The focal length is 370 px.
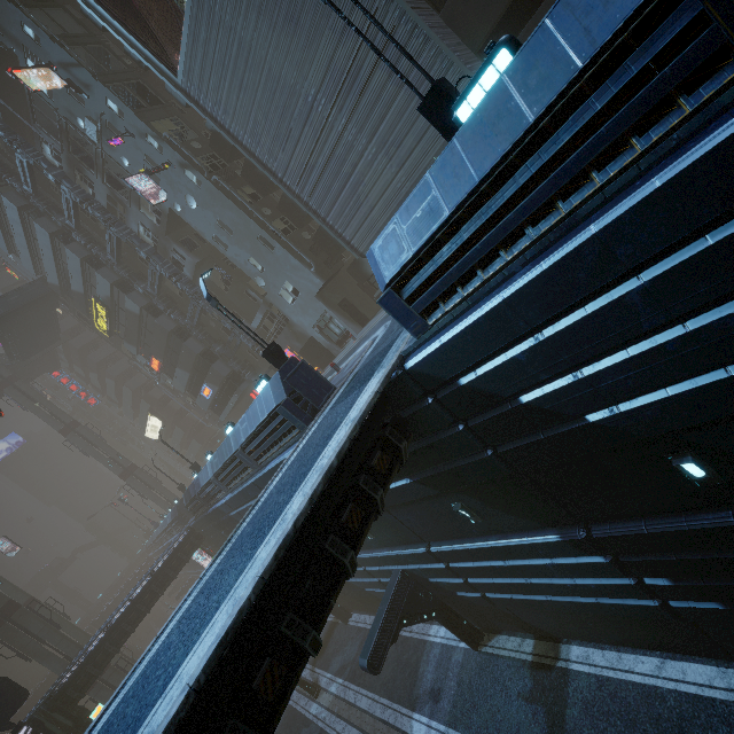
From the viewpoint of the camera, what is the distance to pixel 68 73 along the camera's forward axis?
22.7 m

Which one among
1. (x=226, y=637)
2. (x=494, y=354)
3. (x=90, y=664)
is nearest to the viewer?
(x=226, y=637)

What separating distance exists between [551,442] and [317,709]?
23985mm

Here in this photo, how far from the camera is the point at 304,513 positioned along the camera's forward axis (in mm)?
5578

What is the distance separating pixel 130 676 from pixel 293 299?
2251 cm

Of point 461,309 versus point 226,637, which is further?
point 461,309

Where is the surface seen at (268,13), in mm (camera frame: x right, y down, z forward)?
(-3891, -14039, 14562)

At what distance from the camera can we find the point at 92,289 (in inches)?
1323

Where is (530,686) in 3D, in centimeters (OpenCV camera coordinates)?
(586, 1144, 1315)

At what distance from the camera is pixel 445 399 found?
786 centimetres

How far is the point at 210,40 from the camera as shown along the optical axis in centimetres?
1622

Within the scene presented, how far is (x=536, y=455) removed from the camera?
773 centimetres

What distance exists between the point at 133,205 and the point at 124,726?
31858mm

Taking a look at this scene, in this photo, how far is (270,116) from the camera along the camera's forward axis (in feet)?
56.4

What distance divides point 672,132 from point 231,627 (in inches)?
310

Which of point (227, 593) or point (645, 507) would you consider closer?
point (227, 593)

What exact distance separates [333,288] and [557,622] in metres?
22.2

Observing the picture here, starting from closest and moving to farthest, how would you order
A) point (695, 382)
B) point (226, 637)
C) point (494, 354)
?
point (226, 637)
point (695, 382)
point (494, 354)

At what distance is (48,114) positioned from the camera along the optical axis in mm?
25812

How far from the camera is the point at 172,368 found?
3675 cm

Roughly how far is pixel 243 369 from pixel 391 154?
23.9 m

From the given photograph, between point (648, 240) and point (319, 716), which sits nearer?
point (648, 240)

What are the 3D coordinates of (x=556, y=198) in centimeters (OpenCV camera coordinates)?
(265, -235, 513)
